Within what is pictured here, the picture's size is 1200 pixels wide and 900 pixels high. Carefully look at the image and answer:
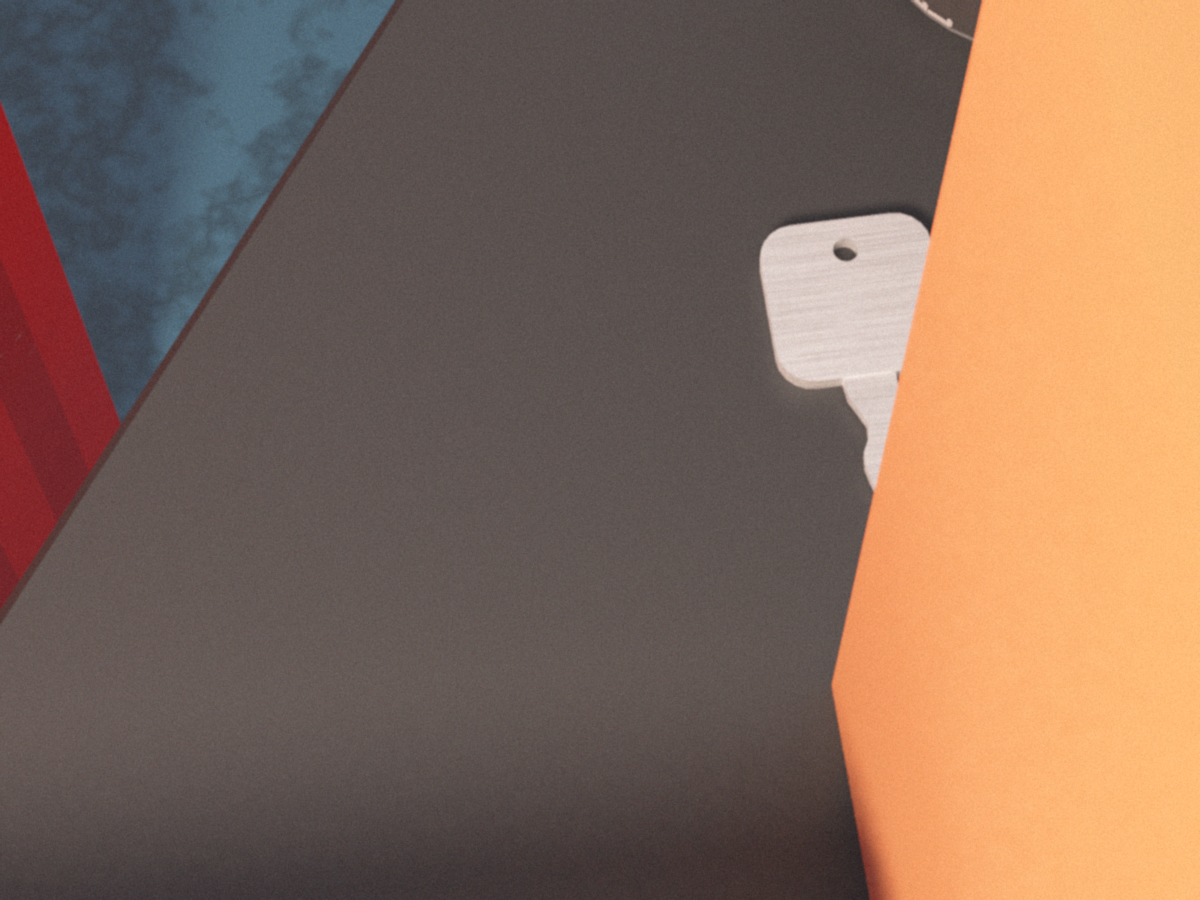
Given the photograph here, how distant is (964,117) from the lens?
275mm

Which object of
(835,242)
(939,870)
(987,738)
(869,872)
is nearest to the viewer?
(987,738)

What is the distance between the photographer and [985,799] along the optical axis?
0.312m

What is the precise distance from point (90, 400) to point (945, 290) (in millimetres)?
954

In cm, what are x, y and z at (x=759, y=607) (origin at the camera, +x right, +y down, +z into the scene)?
(2.3, 2.3, 43.7)

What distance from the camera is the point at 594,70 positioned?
47.2 centimetres

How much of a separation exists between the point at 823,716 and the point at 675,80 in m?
0.107

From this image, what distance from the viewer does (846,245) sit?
459 millimetres

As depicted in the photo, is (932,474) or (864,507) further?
(864,507)

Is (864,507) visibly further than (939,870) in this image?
Yes

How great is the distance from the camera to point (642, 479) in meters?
0.445

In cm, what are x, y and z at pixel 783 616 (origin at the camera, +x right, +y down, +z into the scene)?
(2.7, 2.4, 43.7)

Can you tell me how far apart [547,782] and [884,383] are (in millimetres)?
79

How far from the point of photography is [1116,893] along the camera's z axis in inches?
9.94

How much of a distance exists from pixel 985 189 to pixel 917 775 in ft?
0.358

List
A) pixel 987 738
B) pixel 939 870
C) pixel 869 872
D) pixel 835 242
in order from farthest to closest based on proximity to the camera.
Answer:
pixel 835 242 → pixel 869 872 → pixel 939 870 → pixel 987 738

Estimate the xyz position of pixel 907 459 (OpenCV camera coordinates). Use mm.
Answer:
(34, 1, 335)

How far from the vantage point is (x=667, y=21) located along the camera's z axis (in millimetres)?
476

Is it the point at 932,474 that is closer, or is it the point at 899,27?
the point at 932,474

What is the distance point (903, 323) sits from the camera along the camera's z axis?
0.452 meters

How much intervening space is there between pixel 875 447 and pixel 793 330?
2.2cm

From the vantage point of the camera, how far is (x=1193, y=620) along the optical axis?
214 mm
